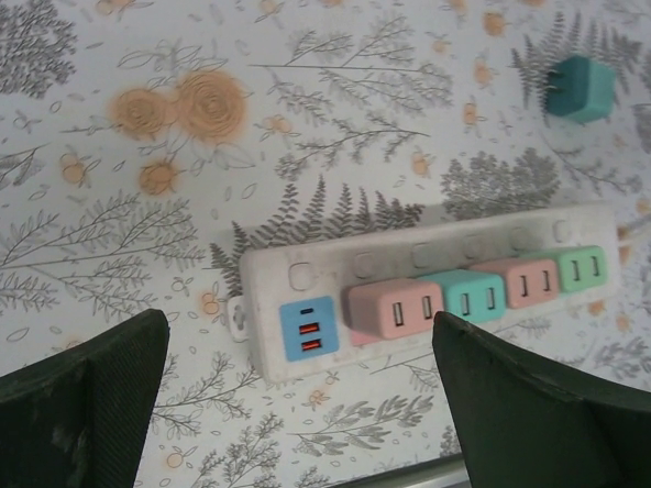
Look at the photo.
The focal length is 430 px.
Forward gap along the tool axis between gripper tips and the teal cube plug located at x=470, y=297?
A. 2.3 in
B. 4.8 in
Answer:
A
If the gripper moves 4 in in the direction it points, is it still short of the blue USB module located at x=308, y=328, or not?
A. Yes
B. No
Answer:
B
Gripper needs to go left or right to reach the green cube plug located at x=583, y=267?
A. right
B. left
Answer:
A
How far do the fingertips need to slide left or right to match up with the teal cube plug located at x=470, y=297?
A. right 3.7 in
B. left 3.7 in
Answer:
A
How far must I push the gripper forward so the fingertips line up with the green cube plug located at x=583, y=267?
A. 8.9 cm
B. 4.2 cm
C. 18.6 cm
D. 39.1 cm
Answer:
A
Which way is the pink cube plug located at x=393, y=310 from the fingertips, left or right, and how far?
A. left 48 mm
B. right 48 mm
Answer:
B
